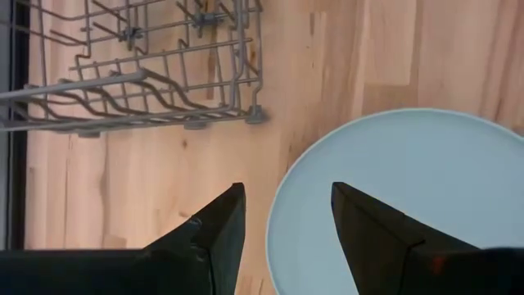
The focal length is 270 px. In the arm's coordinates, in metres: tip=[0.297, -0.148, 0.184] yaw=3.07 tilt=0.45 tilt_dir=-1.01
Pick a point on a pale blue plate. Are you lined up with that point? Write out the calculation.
Pale blue plate: pixel (434, 160)
Where the gripper would land: (321, 168)
Error right in the image ≈ 0.110 m
Error up in the image ≈ 0.009 m
Image right, in the arm's axes = (cos(yaw), sin(yaw)) = (cos(3.07), sin(3.07)) = (-0.997, 0.072)
Image up, in the arm's axes = (-sin(yaw), cos(yaw)) = (-0.072, -0.997)
Move = error right · image right + error up · image up = 0.110 · (-0.997, 0.072) + 0.009 · (-0.072, -0.997) = (-0.110, -0.001) m
Target = tip + move = (0.297, -0.148) + (-0.110, -0.001) = (0.187, -0.149) m
Length of the move = √((-0.110)² + (-0.001)²) = 0.110 m
Lined up (within 0.02 m)? 0.110 ≥ 0.02, so no
